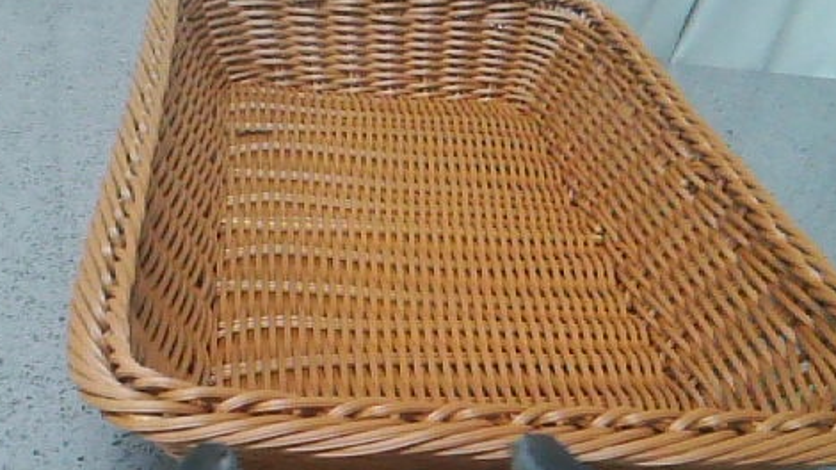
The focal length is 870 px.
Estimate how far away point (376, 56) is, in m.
0.49
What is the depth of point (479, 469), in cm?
24.1
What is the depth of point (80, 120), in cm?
44.5
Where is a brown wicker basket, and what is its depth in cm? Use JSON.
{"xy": [420, 221], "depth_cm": 39.5}
